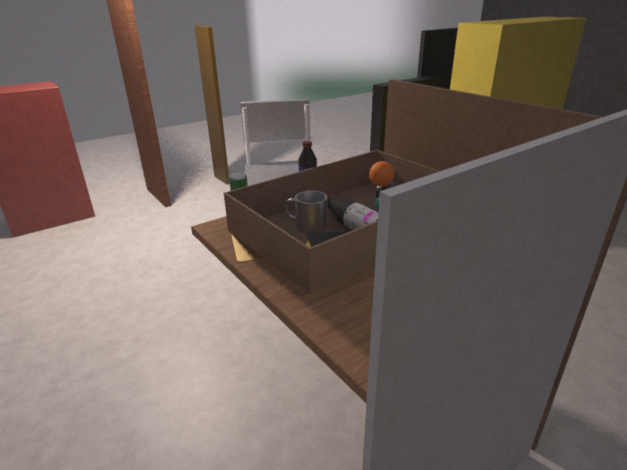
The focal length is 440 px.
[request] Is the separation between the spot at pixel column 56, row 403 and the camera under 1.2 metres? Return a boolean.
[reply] false
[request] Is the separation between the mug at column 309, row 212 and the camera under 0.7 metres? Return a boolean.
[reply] false
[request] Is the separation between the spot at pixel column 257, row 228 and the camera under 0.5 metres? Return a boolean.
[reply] false
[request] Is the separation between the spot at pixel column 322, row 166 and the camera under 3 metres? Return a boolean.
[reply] true
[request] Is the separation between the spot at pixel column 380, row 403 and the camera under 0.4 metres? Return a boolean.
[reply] false
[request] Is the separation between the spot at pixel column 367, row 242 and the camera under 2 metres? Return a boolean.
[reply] true
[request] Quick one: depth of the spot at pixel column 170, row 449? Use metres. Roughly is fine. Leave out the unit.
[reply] 1.6
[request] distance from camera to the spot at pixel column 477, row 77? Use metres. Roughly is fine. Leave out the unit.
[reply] 2.4
